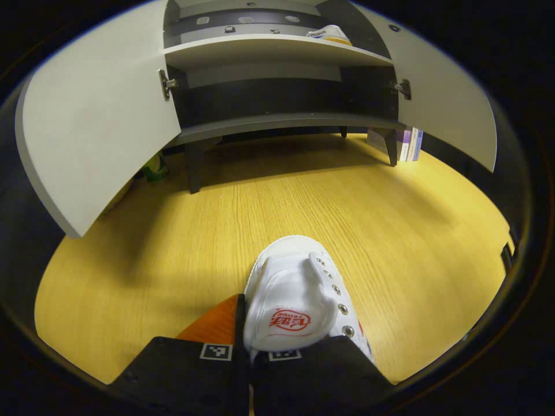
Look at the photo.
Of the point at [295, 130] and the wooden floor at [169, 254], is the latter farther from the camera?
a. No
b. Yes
a
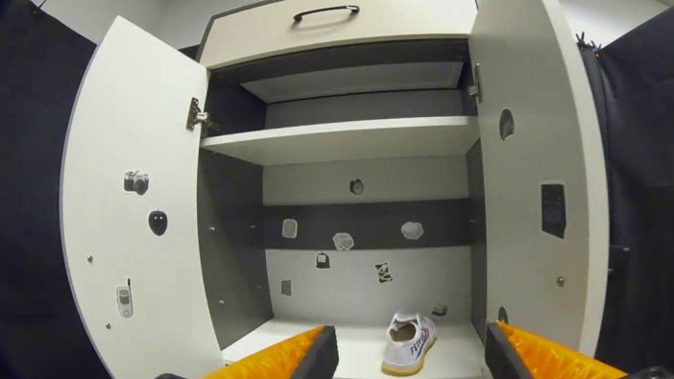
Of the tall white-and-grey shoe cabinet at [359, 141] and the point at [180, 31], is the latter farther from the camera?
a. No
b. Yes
b
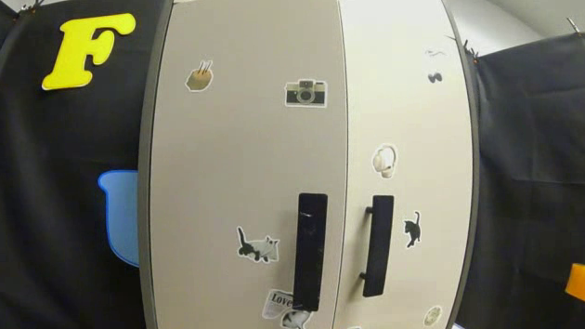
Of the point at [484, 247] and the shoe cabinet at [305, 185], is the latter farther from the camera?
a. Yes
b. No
b
